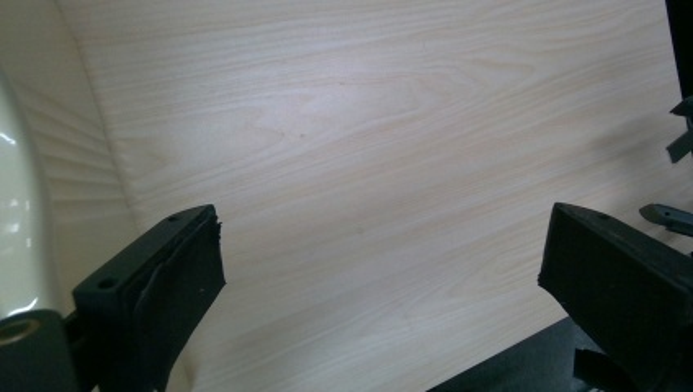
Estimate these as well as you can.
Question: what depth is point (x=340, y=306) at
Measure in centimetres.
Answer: 27.9

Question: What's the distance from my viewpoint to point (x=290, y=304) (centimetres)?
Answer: 26.7

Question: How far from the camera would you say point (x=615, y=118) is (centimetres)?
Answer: 35.9

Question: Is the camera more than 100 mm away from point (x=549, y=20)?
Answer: yes

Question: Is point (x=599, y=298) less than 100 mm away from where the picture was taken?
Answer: yes

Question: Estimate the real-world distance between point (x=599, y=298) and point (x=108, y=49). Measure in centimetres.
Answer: 27.7

